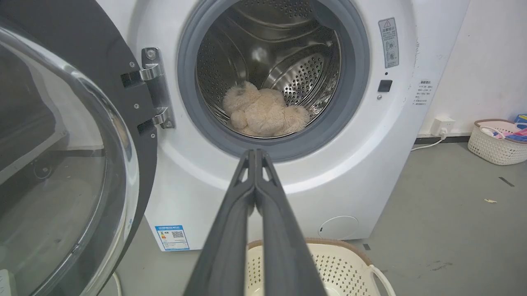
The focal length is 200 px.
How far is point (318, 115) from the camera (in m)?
0.47
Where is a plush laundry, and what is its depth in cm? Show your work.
Location: (264, 111)
Opposite edges: (223, 101), (305, 125)
Span in the image = sqrt((305 - 223)**2 + (125 - 101)**2) = 85 px
Real span ~ 20.8 cm
Distance = focal length * real span / span in the image = 200 * 20.8 / 85 = 48.9 cm
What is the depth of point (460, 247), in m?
0.59
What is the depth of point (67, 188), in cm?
23.8
